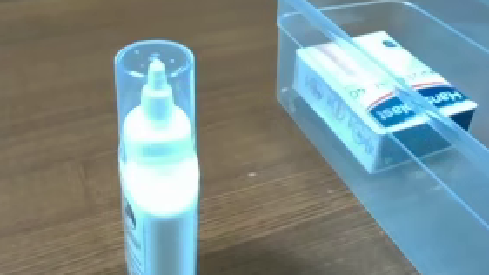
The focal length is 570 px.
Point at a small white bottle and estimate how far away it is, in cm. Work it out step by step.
Position in the image: (155, 68)
Edge pixels: (123, 197), (198, 194)
Size in the image = √((198 - 123)² + (197 - 194)²) = 75 px
True size ≈ 2.8 cm
Depth = focal length × true size / size in the image = 570 × 2.8 / 75 = 21.3 cm
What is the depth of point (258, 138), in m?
0.396
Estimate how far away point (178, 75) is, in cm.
20.5
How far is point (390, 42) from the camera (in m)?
0.418
